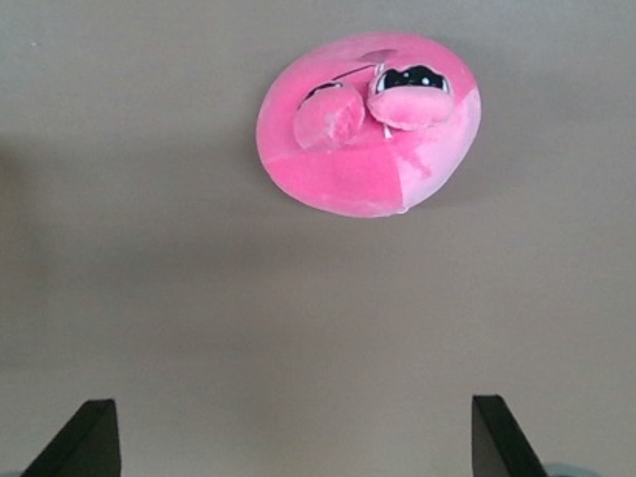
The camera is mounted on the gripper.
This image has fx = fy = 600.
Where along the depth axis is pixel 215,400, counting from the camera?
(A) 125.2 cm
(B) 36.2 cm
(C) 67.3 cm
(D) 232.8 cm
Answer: (C) 67.3 cm
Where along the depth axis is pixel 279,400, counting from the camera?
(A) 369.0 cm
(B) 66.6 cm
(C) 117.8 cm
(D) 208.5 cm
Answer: (B) 66.6 cm
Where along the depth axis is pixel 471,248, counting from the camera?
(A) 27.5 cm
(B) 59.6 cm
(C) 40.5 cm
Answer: (B) 59.6 cm
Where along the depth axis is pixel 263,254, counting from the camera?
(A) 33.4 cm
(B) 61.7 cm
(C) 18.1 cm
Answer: (B) 61.7 cm
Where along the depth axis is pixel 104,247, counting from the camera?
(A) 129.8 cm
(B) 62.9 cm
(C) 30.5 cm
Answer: (B) 62.9 cm
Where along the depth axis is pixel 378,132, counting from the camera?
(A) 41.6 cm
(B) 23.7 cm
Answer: (A) 41.6 cm
